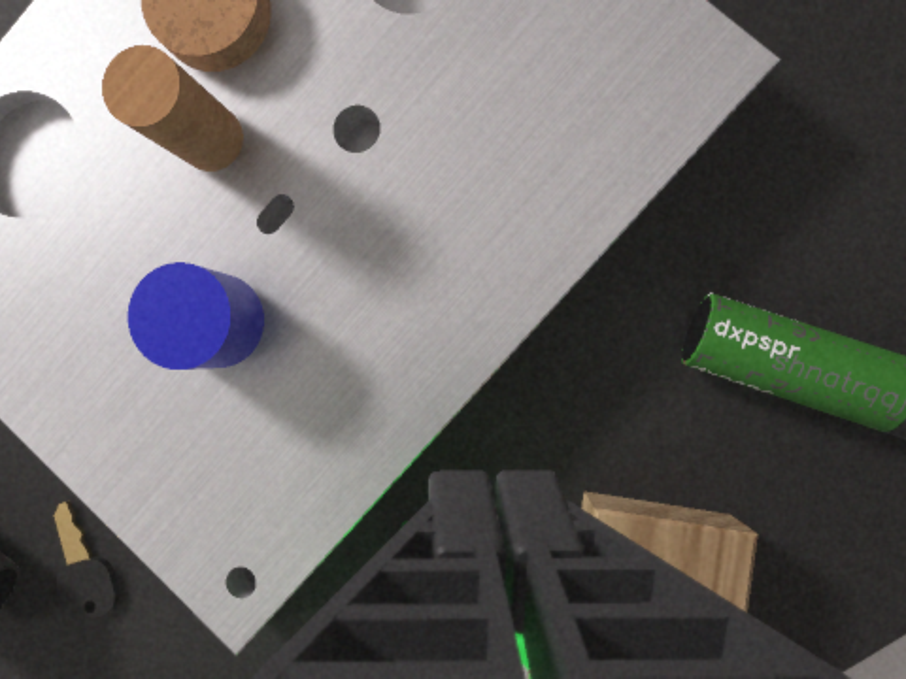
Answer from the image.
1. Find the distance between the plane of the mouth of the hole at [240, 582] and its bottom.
0.014 meters.
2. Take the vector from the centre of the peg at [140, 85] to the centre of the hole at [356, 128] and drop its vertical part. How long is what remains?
0.041 meters.
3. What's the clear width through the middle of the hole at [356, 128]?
0.013 meters.
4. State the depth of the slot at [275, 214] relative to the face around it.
0.012 meters.
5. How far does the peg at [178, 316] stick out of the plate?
0.027 meters.
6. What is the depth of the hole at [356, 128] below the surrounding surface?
0.017 meters.
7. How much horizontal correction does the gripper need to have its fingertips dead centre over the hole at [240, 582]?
0.079 meters.
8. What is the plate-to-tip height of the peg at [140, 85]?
0.043 meters.
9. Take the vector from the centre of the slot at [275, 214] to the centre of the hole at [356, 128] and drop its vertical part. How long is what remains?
0.032 meters.
